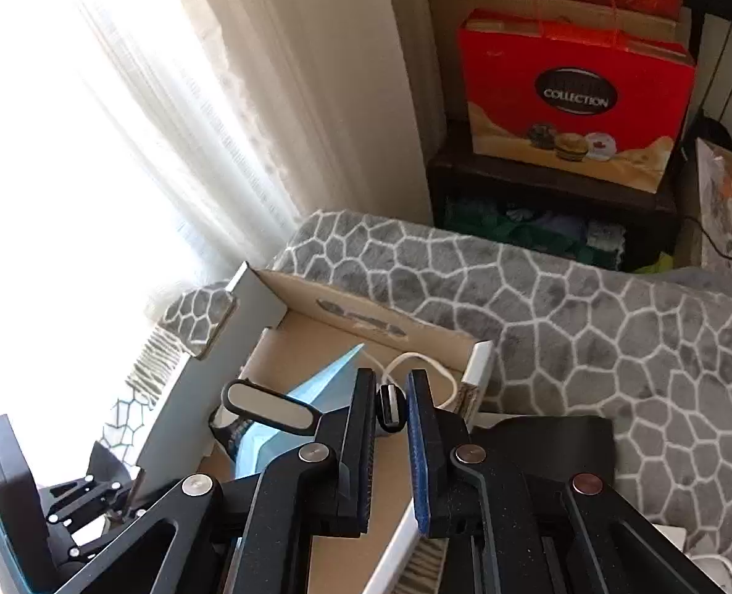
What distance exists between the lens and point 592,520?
5.2 centimetres

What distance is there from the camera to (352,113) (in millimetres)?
406

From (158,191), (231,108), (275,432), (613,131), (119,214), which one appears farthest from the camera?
(613,131)

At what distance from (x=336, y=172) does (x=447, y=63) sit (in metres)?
0.324

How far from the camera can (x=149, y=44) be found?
21.7 centimetres

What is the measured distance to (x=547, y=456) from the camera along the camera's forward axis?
202 mm

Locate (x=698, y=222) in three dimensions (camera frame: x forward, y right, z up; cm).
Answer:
(37.0, 46.0, 9.8)

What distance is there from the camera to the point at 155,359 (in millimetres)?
410

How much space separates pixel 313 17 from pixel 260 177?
16.8cm

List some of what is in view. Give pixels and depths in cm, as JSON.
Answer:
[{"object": "black holder", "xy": [392, 406], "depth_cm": 12.3}]

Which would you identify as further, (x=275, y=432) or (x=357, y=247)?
(x=357, y=247)

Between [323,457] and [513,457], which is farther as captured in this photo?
[513,457]

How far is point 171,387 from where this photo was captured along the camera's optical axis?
0.233 meters

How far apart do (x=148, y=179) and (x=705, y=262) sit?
2.245 feet

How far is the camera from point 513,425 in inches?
8.43

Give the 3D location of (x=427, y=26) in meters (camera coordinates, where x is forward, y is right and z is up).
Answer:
(0.481, 0.090, 0.424)

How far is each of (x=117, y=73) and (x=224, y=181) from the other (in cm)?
16.5

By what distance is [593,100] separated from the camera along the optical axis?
1.302 ft
